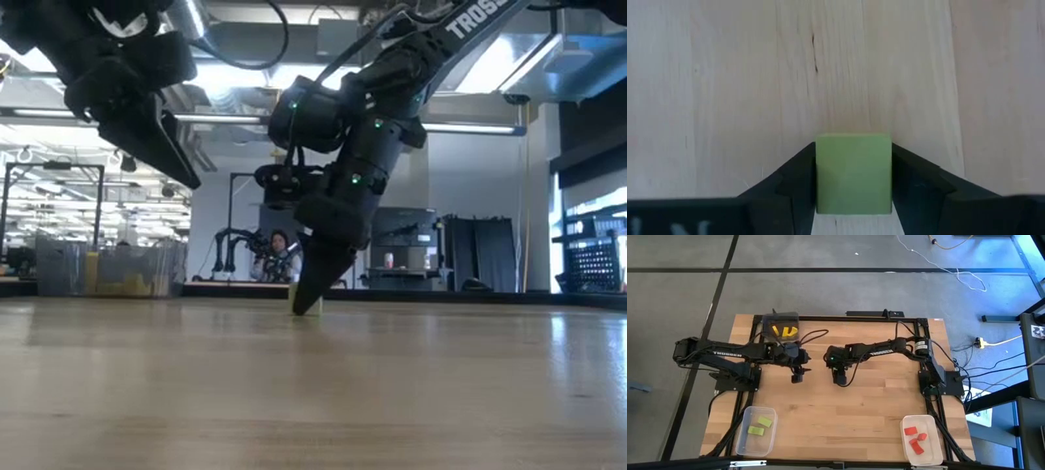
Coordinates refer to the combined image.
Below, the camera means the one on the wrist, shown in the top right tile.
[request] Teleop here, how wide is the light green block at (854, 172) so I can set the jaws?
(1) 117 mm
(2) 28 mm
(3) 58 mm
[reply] 2
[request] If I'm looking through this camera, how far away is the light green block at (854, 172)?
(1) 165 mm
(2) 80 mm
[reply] 2
